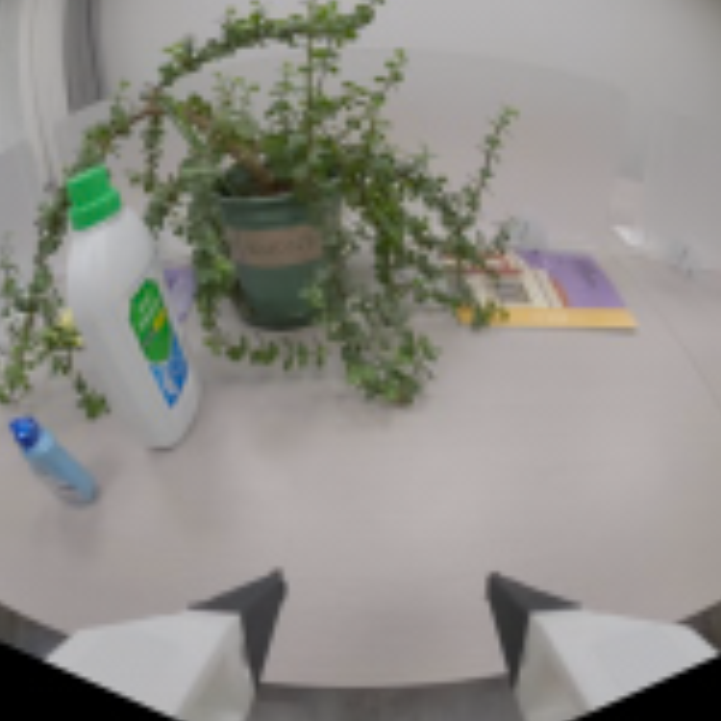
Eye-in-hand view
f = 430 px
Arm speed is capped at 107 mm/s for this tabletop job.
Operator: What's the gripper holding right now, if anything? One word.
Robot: Nothing
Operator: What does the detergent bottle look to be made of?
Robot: Opaque plastic
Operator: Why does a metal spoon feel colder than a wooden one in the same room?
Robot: Metal conducts heat away from your hand faster than wood does.
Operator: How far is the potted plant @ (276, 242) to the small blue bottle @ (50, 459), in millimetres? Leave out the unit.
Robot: 297
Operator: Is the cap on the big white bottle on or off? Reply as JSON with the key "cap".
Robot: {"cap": "on"}
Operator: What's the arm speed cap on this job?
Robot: 107 mm/s
